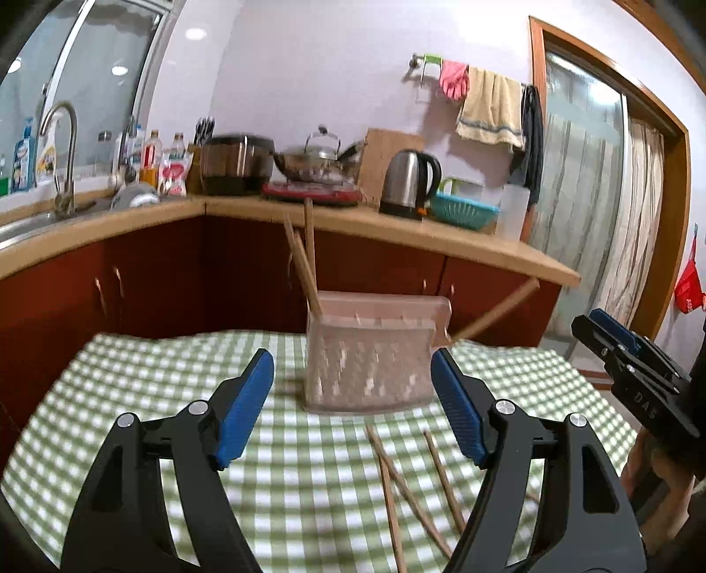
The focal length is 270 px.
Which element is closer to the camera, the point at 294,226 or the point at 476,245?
the point at 476,245

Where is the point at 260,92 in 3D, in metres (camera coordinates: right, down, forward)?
(-0.478, -0.997, 1.095)

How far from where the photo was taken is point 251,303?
81.4 centimetres

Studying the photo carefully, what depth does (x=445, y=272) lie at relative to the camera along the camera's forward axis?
66.0cm

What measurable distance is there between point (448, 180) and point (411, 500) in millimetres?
975

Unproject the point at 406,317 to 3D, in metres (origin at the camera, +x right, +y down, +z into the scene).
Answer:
(0.069, 0.043, 0.348)

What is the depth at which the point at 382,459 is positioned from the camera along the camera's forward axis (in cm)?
26.0

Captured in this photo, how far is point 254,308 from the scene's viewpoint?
0.82m

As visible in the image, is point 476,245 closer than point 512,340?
Yes

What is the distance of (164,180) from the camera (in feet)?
2.65

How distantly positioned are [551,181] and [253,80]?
1.75 metres

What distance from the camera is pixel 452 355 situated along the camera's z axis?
1.621 feet

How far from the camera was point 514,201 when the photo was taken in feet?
2.77

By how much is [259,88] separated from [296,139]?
400 mm

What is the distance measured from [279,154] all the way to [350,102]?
519 millimetres

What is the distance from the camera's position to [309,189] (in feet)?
2.61

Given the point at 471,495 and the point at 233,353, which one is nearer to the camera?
the point at 471,495
